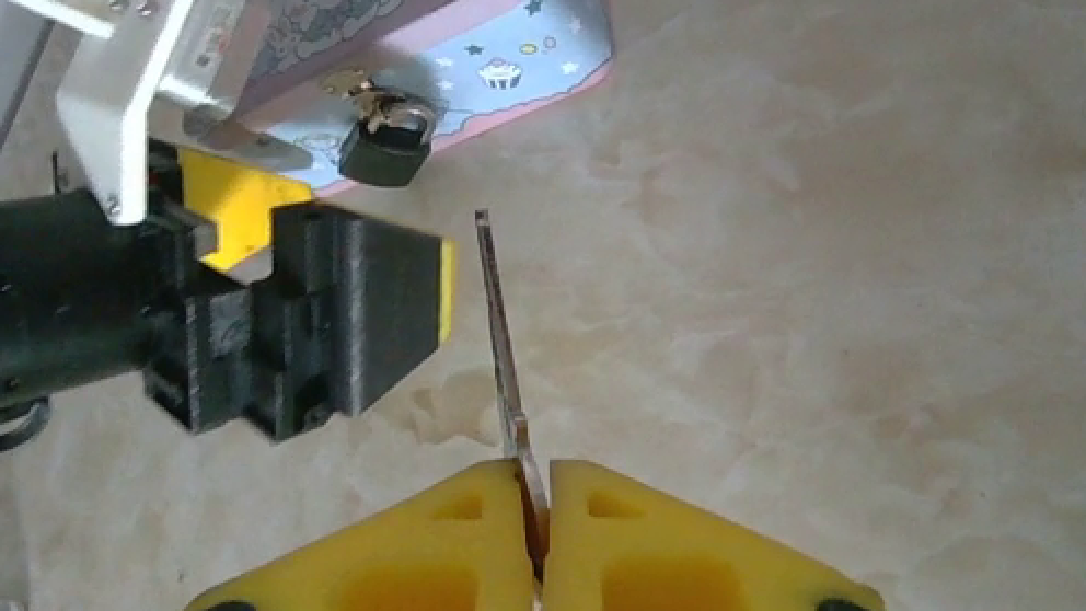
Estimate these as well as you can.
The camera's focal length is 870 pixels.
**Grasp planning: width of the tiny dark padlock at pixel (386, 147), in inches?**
1.3 inches

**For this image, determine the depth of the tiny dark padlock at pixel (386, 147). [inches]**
I'd say 14.0 inches.

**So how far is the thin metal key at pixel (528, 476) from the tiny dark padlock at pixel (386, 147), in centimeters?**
It comes to 27.9 centimeters.

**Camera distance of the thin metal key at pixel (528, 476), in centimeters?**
That's 8.6 centimeters.

